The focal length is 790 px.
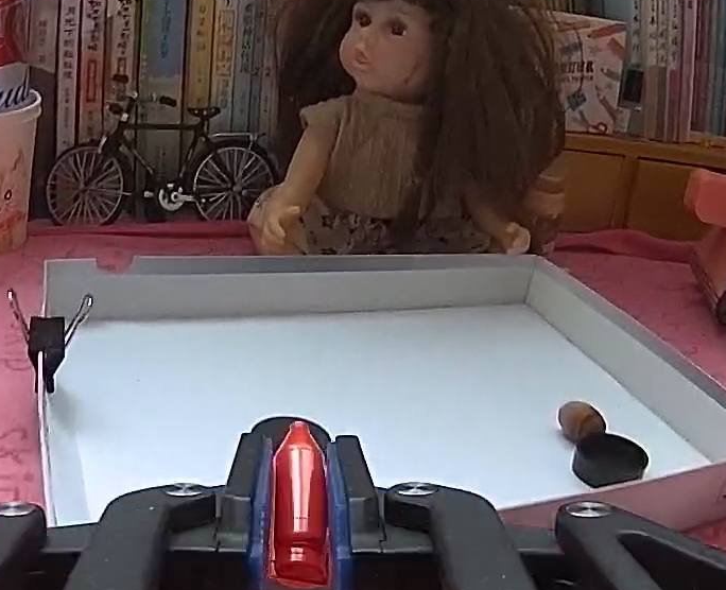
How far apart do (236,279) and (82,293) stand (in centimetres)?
8.5

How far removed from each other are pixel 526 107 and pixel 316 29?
0.149m

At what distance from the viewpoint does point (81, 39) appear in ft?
1.725

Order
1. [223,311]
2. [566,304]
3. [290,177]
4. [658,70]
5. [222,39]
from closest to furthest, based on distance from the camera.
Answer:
1. [223,311]
2. [566,304]
3. [290,177]
4. [222,39]
5. [658,70]

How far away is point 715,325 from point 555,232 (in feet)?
0.472

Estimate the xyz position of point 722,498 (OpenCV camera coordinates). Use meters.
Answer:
(0.153, 0.087, 0.304)

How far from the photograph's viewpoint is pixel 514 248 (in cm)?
49.1

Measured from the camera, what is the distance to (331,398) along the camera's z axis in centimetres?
37.0

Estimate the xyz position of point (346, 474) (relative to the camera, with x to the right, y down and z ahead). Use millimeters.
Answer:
(-2, 28, 122)

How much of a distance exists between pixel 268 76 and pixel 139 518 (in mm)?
521

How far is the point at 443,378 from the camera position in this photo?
1.327 feet

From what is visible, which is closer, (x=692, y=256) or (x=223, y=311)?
(x=223, y=311)

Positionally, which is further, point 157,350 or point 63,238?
point 63,238

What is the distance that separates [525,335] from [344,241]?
0.467ft

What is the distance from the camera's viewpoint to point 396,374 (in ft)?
1.314

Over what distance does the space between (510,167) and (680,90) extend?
276mm

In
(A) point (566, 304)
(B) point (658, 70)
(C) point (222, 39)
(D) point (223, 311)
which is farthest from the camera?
(B) point (658, 70)

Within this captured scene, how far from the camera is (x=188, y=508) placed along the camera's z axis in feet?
0.330

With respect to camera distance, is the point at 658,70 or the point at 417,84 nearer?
the point at 417,84

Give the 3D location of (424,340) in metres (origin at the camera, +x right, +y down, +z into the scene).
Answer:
(0.034, 0.025, 0.440)

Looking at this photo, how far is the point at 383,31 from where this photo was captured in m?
0.481

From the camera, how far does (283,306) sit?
0.445 metres

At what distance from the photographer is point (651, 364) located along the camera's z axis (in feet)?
1.318
